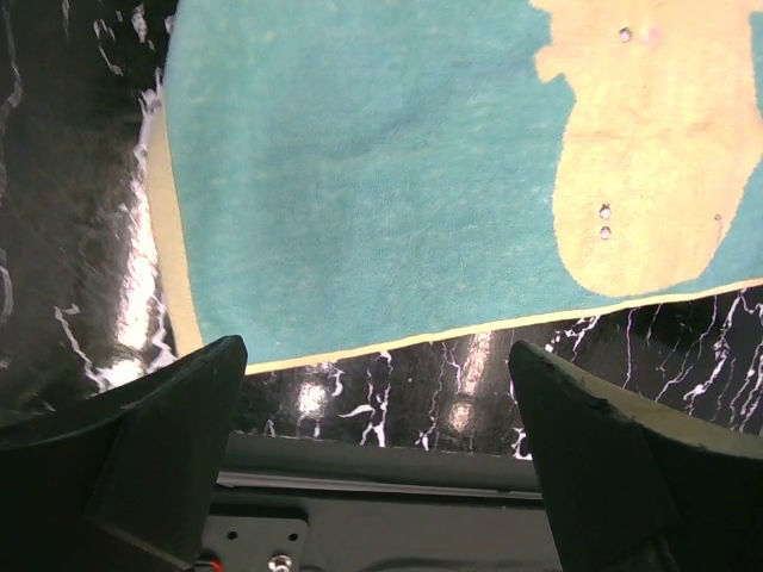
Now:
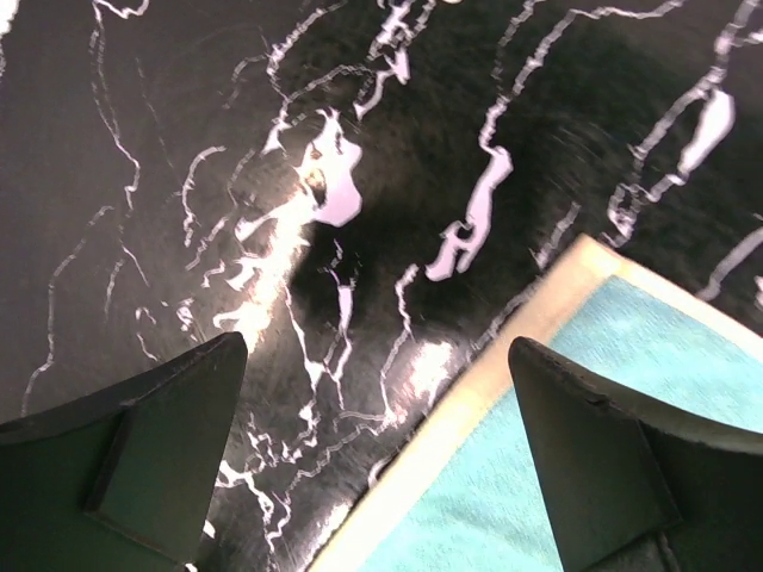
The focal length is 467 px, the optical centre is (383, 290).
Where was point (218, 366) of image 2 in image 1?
on the gripper
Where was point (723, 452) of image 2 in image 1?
on the gripper
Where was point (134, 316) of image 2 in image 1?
[92, 33]
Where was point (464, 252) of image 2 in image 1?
out of view
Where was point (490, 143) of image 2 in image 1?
out of view
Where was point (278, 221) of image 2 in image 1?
out of view
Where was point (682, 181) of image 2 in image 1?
out of view
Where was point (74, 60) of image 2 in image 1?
out of view
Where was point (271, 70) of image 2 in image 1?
out of view
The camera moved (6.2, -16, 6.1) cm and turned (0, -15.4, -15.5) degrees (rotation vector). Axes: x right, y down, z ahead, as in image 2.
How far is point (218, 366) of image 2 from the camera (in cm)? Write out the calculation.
Same point in image 1: it moves with the camera, so can't triangulate
Estimated depth: about 12.7 cm
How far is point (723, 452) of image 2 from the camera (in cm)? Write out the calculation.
Same point in image 1: it moves with the camera, so can't triangulate
Estimated depth: about 6.1 cm
